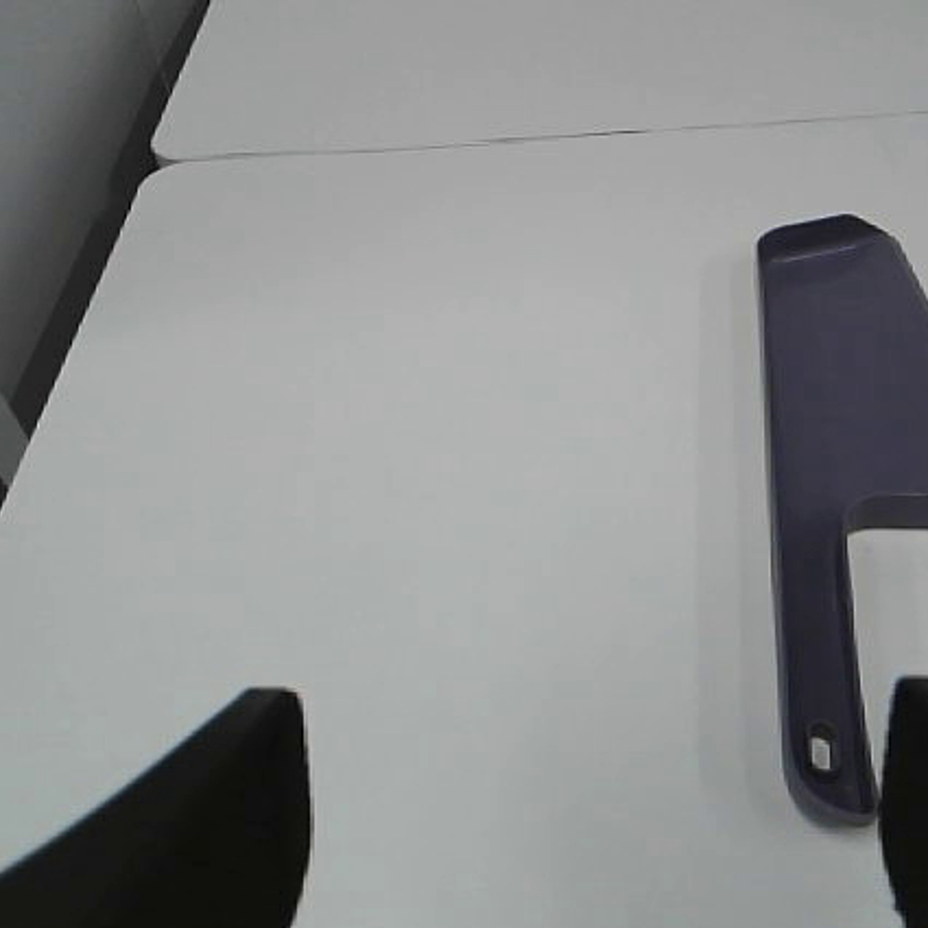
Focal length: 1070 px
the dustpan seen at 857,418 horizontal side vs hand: right
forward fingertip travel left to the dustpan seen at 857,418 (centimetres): 34
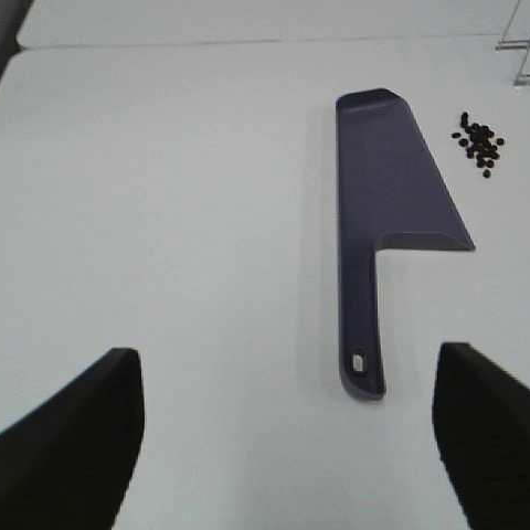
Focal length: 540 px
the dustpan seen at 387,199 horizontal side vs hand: right
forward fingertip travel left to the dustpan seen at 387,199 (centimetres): 34
